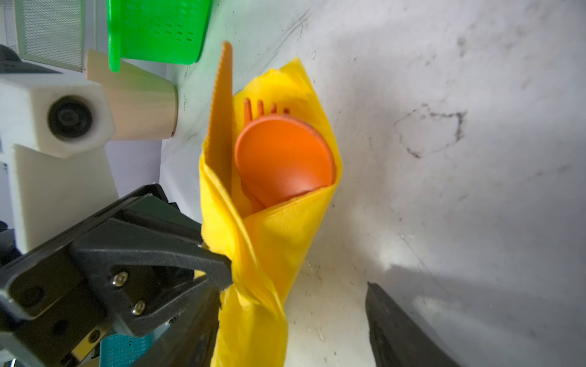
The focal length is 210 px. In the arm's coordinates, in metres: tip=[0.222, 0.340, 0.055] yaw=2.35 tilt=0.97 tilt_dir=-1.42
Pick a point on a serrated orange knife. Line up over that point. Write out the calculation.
Serrated orange knife: at (223, 110)
Spot straight below the gripper: (287, 295)
Error right in the picture ~ -0.005 m
Error up in the picture ~ 0.075 m
Picture right, in the arm's axes = (cos(yaw), sin(yaw)) = (cos(2.35), sin(2.35)) = (-0.703, 0.711)
Picture up, in the arm's axes = (-sin(yaw), cos(yaw)) = (-0.711, -0.703)
Move = error right * picture right + error up * picture up = -0.005 * (-0.703, 0.711) + 0.075 * (-0.711, -0.703) = (-0.050, -0.056) m
Goal = tip + move = (0.222, 0.340) + (-0.050, -0.056) = (0.172, 0.284) m
Distance to move = sqrt((-0.050)**2 + (-0.056)**2) = 0.075 m
Lined up to begin with (within 0.02 m)? 0.075 >= 0.02, so no
